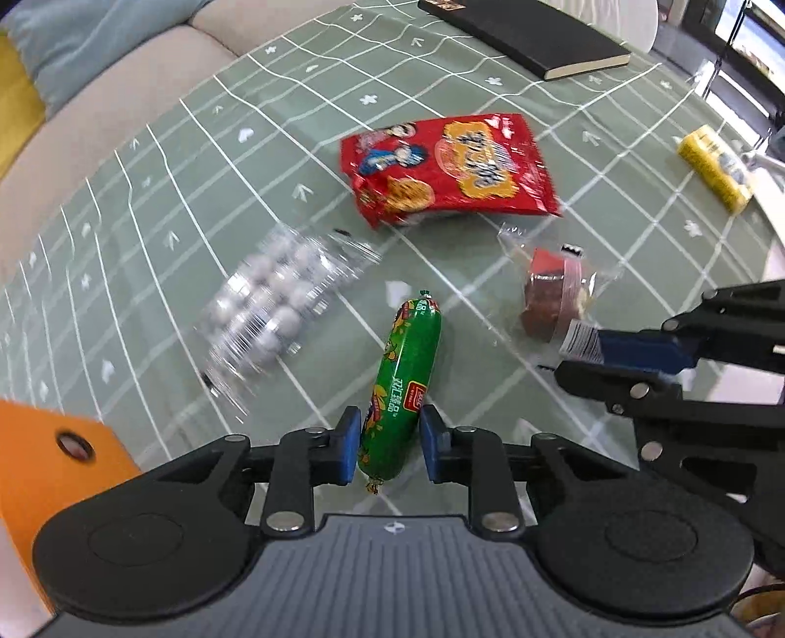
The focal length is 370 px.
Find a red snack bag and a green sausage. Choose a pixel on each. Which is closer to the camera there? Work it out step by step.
Red snack bag: pixel (449, 169), depth ≈ 18.5 cm
Green sausage: pixel (403, 380), depth ≈ 14.7 cm
Comparison: 14.7 < 18.5
Closer: green sausage
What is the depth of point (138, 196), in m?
0.255
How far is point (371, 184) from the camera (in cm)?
19.1
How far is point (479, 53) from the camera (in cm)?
25.6
